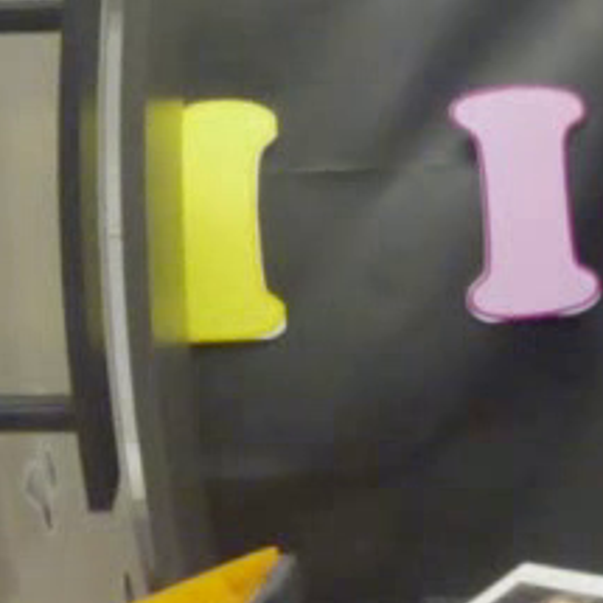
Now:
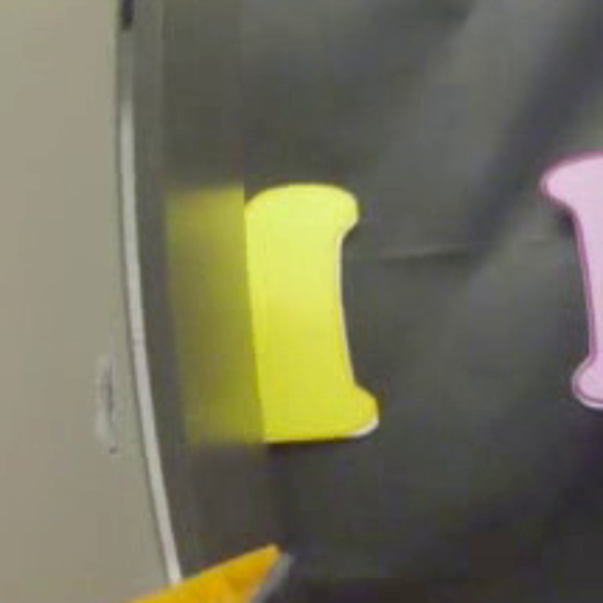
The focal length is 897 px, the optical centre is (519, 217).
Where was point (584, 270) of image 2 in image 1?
[483, 195]
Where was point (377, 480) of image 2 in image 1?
[284, 380]
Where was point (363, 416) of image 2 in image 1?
[272, 320]
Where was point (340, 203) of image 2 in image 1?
[261, 119]
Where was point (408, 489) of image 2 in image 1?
[312, 389]
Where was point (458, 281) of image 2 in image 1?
[367, 198]
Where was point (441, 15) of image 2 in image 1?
out of view
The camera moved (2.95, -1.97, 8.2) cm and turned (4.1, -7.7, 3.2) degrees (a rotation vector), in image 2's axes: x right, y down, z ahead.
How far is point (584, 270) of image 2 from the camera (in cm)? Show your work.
In image 1: (483, 195)
Lens distortion: too large to triangulate
Estimated depth ≈ 96.9 cm
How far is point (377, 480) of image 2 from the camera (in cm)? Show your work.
In image 1: (284, 380)
Lens distortion: too large to triangulate
Estimated depth ≈ 91.4 cm
